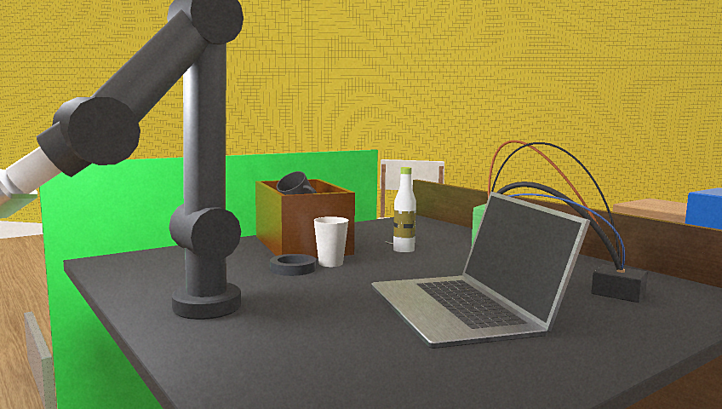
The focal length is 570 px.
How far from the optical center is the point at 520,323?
1017 mm

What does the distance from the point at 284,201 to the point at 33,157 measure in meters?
0.67

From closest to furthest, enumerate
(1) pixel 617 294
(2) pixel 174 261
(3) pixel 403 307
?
1. (3) pixel 403 307
2. (1) pixel 617 294
3. (2) pixel 174 261

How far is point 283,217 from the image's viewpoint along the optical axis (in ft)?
4.69

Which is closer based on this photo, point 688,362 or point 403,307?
point 688,362

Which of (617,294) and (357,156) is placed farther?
(357,156)

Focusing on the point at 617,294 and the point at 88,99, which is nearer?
the point at 88,99

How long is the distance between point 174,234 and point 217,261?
3.82 inches

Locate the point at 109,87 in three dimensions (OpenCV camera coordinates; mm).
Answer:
(-382, -178, 857)

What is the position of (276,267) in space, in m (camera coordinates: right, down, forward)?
(-0.200, 0.150, 1.335)

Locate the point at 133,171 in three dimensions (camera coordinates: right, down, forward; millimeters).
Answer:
(-702, -101, 1742)

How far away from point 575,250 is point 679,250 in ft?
1.76

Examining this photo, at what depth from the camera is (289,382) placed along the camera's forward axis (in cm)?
81.5

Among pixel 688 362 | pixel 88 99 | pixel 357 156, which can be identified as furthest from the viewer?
pixel 357 156

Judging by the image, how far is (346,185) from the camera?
7.297 ft

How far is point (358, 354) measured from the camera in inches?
35.74

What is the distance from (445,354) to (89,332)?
50.43 inches

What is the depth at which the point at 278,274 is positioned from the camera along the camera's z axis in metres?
1.33

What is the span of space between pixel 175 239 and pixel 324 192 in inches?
25.97

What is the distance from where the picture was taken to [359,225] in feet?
6.25

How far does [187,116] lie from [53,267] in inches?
36.37

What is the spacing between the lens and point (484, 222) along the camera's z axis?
128.1cm

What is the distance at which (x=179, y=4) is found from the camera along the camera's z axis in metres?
0.99
